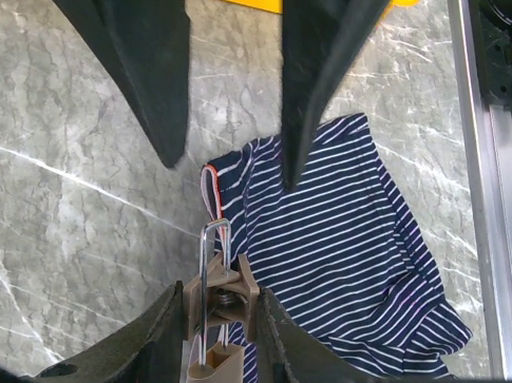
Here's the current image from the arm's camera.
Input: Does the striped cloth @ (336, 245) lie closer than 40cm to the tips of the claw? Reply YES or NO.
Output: YES
